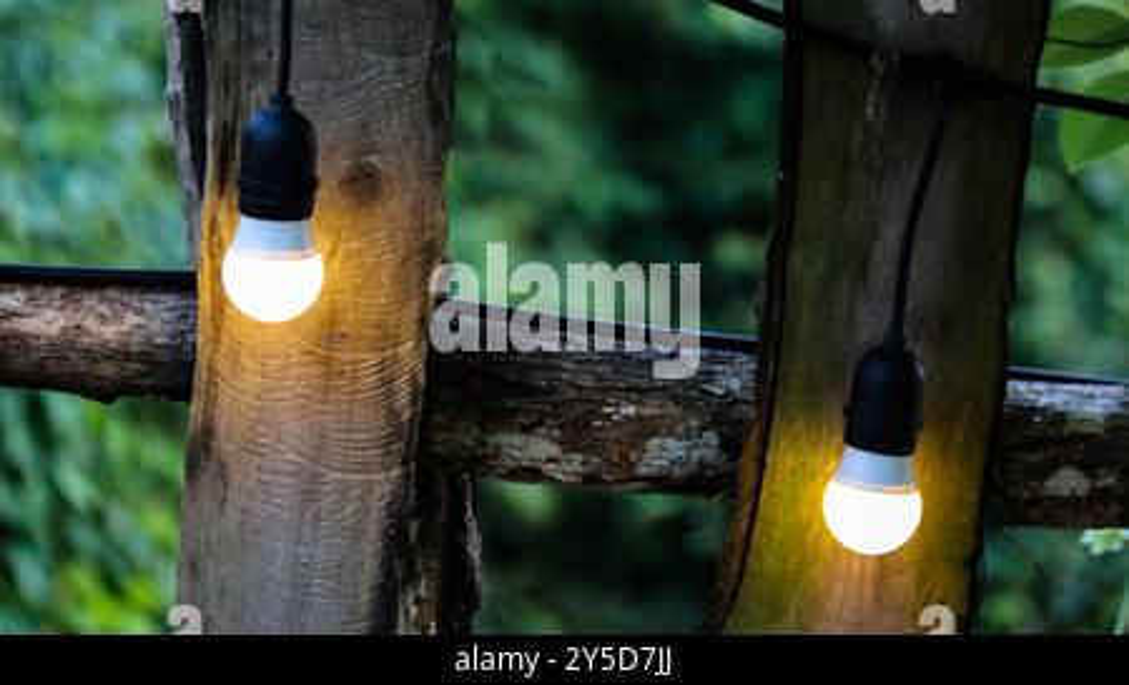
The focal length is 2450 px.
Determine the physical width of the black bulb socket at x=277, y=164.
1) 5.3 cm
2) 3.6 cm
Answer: 2)
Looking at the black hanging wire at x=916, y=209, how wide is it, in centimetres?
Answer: 0.6 cm
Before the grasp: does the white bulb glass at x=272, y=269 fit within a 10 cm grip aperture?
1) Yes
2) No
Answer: 1)
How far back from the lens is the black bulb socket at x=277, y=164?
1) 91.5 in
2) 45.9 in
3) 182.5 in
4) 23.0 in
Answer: 2)
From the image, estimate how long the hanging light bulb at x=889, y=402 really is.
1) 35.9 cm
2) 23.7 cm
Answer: 2)
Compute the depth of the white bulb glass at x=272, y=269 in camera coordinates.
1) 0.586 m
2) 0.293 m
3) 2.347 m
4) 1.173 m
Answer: 4)
